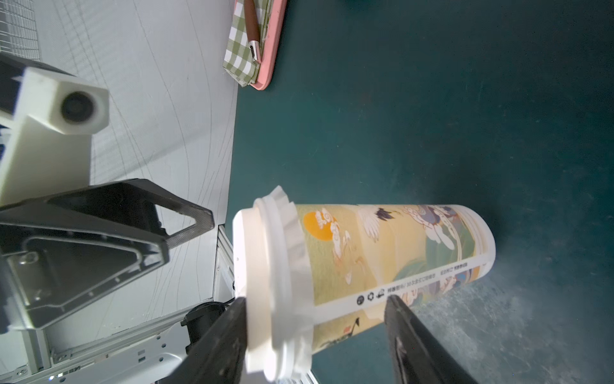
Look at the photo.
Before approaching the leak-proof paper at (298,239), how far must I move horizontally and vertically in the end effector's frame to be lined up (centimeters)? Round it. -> Shift 1 centimeter left and 3 centimeters up.
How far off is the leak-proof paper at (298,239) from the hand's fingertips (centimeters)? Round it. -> Around 3 centimeters to the leak-proof paper at (298,239).
